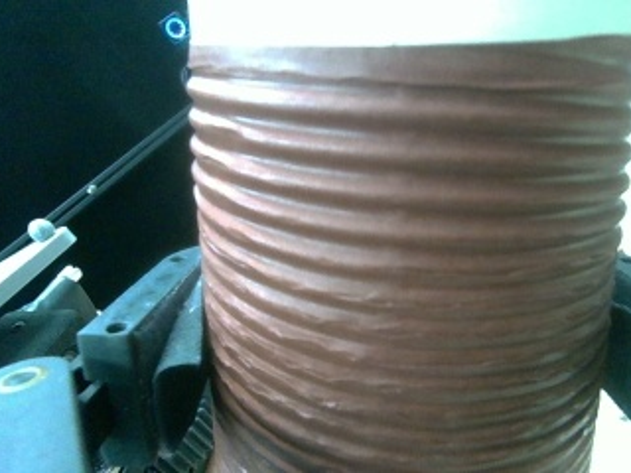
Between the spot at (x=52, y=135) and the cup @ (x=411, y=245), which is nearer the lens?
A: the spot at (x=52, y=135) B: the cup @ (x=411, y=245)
B: the cup @ (x=411, y=245)
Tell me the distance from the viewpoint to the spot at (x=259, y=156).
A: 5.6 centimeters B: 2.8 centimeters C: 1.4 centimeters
A: 5.6 centimeters
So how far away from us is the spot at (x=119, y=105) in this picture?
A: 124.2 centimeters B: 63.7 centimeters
A: 124.2 centimeters
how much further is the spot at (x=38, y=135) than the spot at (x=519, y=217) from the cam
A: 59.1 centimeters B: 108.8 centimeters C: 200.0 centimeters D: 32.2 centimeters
B: 108.8 centimeters
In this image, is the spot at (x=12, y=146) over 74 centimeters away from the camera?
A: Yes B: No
A: Yes
